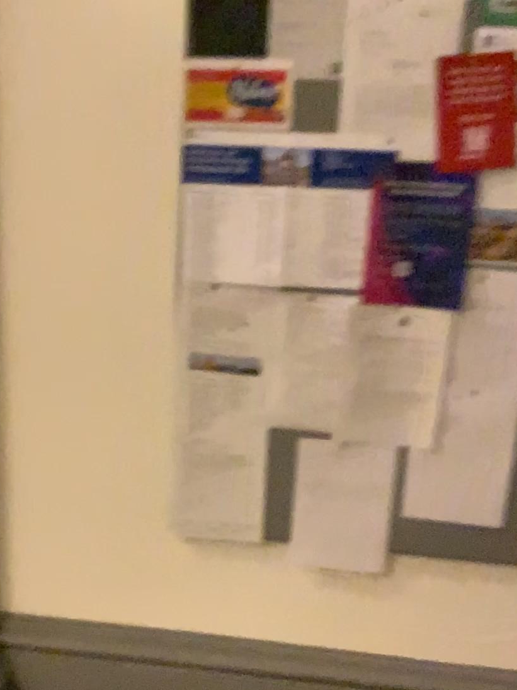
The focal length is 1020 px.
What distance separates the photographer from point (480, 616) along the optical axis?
2.27 m

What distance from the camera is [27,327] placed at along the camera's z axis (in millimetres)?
2173

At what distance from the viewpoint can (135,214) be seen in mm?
2099

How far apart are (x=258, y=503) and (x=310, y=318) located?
427mm

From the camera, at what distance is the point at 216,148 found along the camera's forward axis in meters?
2.03

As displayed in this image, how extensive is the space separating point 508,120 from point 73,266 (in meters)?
0.91

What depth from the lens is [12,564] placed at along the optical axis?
7.60 feet

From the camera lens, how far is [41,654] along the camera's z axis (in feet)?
7.64

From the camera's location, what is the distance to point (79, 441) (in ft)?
7.33

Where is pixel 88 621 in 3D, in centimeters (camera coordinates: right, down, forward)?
(-40, 65, 233)

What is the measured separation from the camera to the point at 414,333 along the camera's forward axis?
2.08 metres

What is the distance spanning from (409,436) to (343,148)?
1.97ft

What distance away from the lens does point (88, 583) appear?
232 centimetres

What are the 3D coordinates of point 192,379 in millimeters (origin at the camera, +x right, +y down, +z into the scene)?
(-141, 75, 2161)

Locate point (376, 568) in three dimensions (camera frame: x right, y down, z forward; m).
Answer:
(0.26, 0.49, 2.24)
